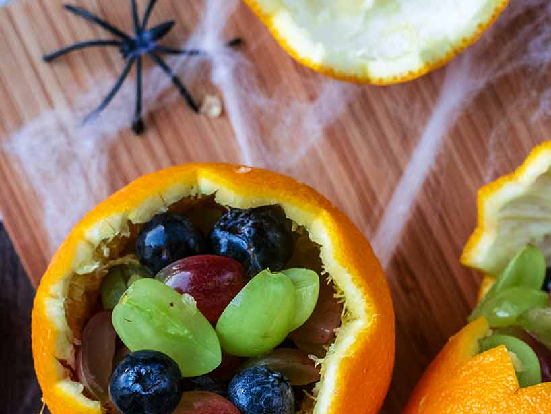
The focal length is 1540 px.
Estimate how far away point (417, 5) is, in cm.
41.2
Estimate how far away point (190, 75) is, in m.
0.41
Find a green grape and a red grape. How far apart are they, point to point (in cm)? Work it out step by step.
Green grape: at (166, 327), depth ≈ 33.6 cm
Red grape: at (97, 355), depth ≈ 35.0 cm
Difference in the image plane ≈ 1.9 cm
Depth difference = 35.0 - 33.6 = 1.4 cm
Distance = sqrt(difference in the image plane^2 + depth difference^2) = sqrt(1.9^2 + 1.4^2) = 2.4 cm
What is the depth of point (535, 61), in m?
0.42
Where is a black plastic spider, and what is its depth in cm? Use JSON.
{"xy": [135, 49], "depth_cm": 41.0}
